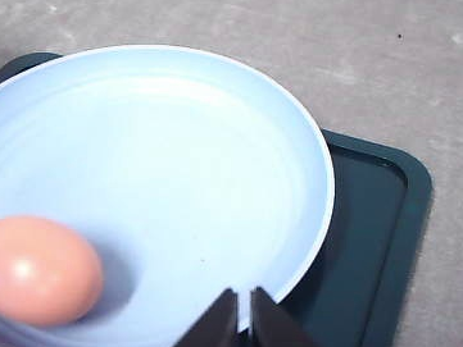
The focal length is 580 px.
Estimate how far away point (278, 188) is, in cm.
29.5
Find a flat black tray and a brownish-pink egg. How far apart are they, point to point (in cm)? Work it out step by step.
Flat black tray: at (378, 219), depth ≈ 29.2 cm
Brownish-pink egg: at (33, 270), depth ≈ 22.6 cm
Offset in the image plane ≈ 15.0 cm
Depth offset = 29.2 − 22.6 = 6.6 cm
Distance = √(offset in the image plane² + depth offset²) = √(15.0² + 6.6²) = 16.4 cm
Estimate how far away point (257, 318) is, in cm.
10.6
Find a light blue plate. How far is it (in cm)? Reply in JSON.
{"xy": [154, 156], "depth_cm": 31.5}
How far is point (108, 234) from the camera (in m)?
0.283
